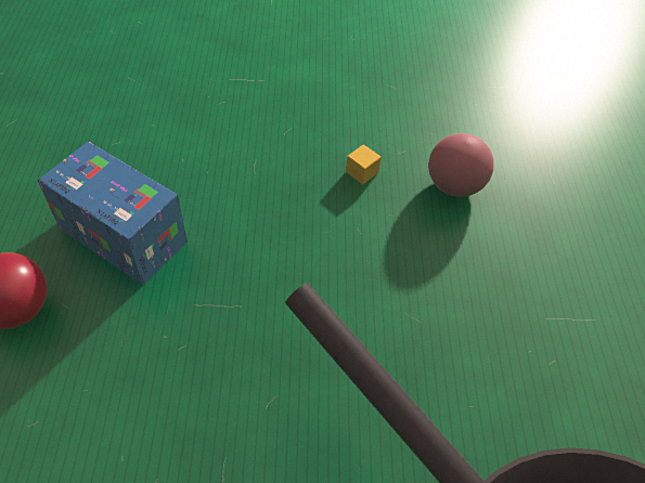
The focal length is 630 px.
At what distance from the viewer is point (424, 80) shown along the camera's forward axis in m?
0.803

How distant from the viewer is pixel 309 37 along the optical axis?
2.781 feet

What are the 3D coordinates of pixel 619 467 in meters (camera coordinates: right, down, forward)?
(0.188, 0.143, 0.423)

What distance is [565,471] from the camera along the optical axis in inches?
17.43

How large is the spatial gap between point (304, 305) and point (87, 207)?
248mm

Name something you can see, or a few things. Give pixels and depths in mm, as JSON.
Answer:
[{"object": "box", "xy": [115, 211], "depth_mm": 561}, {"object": "ball", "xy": [461, 165], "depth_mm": 639}]

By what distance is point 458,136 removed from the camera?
0.653 meters

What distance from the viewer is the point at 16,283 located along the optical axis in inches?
20.86

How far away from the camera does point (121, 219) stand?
0.556 metres

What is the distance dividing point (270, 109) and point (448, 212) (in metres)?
0.249

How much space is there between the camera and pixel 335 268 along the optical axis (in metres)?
0.628

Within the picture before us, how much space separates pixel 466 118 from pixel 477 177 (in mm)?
147

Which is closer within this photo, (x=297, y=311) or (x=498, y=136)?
(x=297, y=311)

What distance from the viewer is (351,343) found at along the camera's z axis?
0.429 meters

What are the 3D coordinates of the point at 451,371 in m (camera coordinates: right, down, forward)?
(0.112, 0.114, 0.569)

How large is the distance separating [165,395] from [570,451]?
316mm
